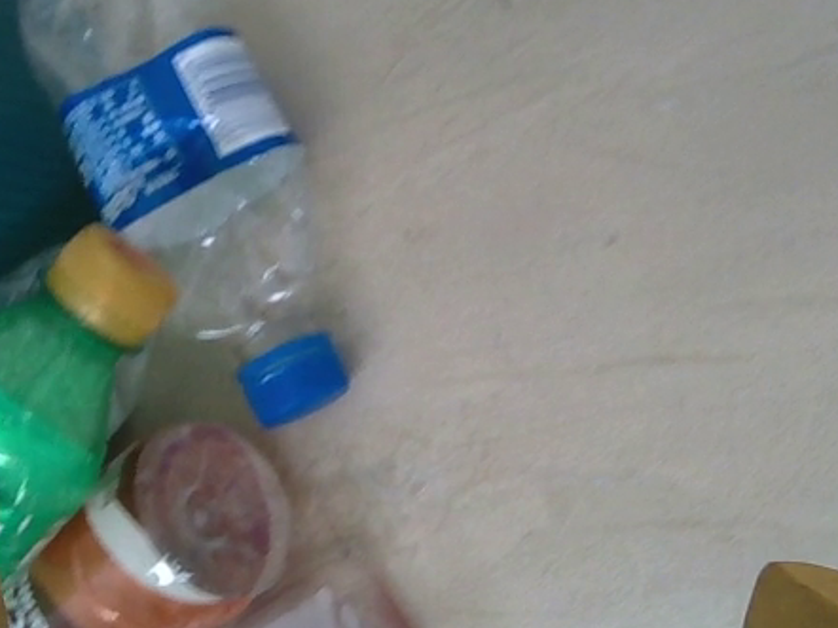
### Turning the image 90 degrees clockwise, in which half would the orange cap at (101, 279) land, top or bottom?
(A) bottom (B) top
(B) top

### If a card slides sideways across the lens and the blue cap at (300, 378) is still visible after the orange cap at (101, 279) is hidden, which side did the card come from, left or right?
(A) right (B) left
(B) left

